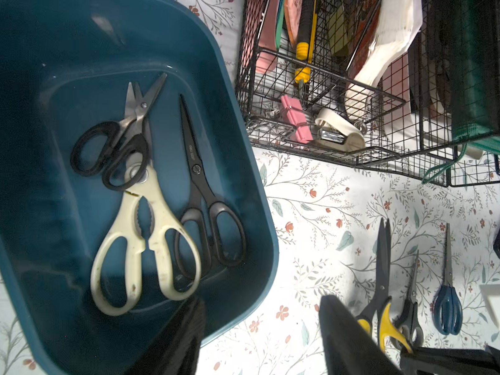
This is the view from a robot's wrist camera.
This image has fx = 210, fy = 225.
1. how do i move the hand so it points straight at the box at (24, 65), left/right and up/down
Shift 18.2 centimeters to the left and 9.4 centimeters up.
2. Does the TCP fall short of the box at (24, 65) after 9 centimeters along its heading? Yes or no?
yes
